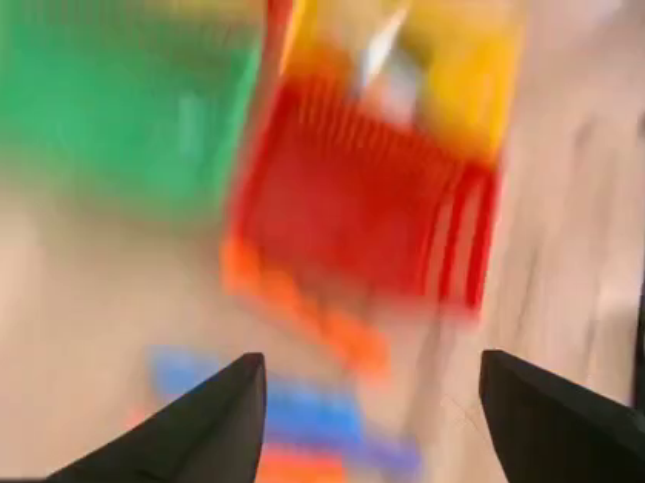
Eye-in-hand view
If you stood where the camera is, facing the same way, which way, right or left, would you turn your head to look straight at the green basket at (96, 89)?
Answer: left
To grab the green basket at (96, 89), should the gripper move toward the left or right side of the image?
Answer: left
